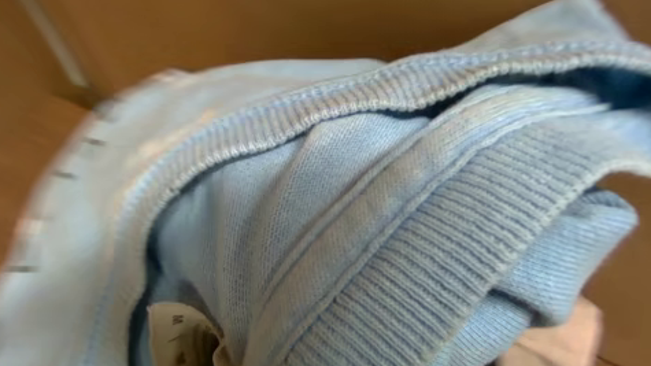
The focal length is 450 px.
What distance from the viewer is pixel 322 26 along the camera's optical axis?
187mm

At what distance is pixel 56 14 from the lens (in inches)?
12.23

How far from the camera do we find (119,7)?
0.24 metres

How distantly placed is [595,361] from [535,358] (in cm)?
15.0

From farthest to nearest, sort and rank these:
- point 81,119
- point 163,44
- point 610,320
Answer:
point 81,119
point 610,320
point 163,44

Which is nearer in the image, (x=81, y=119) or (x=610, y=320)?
(x=610, y=320)

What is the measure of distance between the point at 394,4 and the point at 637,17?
72 mm

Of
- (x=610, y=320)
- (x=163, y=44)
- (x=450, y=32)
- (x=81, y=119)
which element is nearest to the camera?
(x=450, y=32)

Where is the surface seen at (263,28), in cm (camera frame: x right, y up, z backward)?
(-2.8, 7.0, -20.3)

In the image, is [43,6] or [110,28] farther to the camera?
[43,6]

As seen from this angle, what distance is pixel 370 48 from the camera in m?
0.18

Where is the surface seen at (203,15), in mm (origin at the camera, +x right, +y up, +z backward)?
(-60, 81, -215)

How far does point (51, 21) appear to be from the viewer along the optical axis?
0.34 m

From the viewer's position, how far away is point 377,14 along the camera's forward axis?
0.556 ft

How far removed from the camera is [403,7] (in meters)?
0.16

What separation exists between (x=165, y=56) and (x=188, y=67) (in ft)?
0.05

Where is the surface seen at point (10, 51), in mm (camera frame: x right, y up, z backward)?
(-258, 108, -346)

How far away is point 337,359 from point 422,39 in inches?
5.42

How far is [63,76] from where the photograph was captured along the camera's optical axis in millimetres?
402

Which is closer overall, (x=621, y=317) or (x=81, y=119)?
(x=621, y=317)

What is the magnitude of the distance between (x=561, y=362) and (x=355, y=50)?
0.602 ft

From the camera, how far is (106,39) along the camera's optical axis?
0.28 meters

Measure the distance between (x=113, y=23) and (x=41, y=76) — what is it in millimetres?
177
